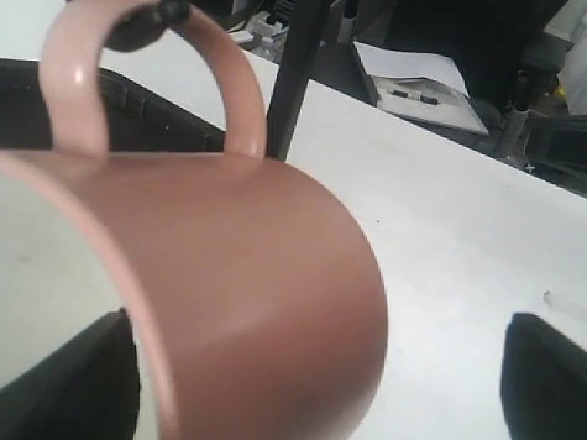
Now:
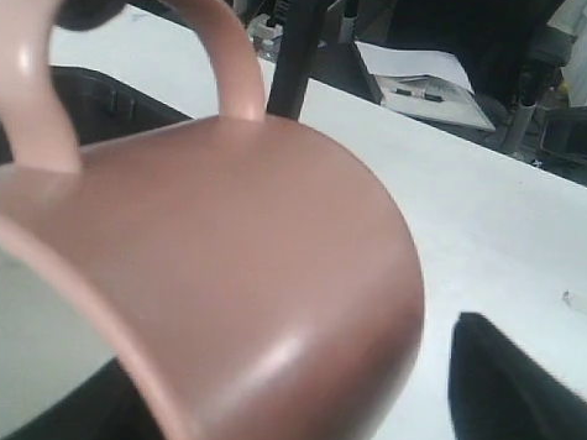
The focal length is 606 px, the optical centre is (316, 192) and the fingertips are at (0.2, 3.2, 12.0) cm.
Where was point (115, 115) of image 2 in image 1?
[126, 111]
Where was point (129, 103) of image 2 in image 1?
[139, 101]
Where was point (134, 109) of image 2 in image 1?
[144, 107]
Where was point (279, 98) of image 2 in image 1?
[280, 98]
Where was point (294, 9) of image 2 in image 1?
[297, 15]
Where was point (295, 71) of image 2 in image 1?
[296, 73]
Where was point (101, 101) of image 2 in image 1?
[114, 98]
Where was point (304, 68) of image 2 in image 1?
[304, 71]
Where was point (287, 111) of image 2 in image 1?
[286, 115]
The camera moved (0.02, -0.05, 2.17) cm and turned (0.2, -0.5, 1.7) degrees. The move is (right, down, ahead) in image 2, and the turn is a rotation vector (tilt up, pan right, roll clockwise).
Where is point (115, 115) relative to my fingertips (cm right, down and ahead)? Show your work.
In image 1: (126, 111)
Lens distortion: small
Without the rotation = (126, 111) rotated by (-0.2, 0.5, -1.7) degrees = (130, 119)
Parallax in x = 130 - 115 = 15 px
Pixels from centre = 130 - 316 = -186 px
Depth = (focal length * move right - pixels from centre * move ahead) / parallax = (606 * 0.02 - (-186) * 2.17) / 15 = (12.12 - (-403.62)) / 15 = 415.74 / 15 = 27.7 cm
Right of the camera = (x - centre x) * depth / focal length = (115 - 316) * 27.7 / 606 = -9.2 cm
Down from the camera = (y - centre y) * depth / focal length = (115 - 192) * 27.7 / 606 = -3.5 cm
From the fingertips = (right, down, depth) - fingertips = (-9.2, -3.5, 27.7) - (0.2, 3.2, 12.0) = (-9.4, -6.7, 15.7) cm
Between the fingers? no
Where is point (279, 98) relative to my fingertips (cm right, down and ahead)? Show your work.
In image 1: (280, 98)
Lens distortion: small
Without the rotation = (280, 98) rotated by (-0.2, 0.5, -1.7) degrees = (283, 101)
Parallax in x = 283 - 279 = 4 px, too small to triangulate
Depth by eye ~ 22.8 cm
Right of the camera = (x - centre x) * depth / focal length = (279 - 316) * 22.8 / 606 = -1.4 cm
Down from the camera = (y - centre y) * depth / focal length = (98 - 192) * 22.8 / 606 = -3.5 cm
From the fingertips = (right, down, depth) - fingertips = (-1.4, -3.5, 22.8) - (0.2, 3.2, 12.0) = (-1.6, -6.7, 10.8) cm
Between the fingers? no
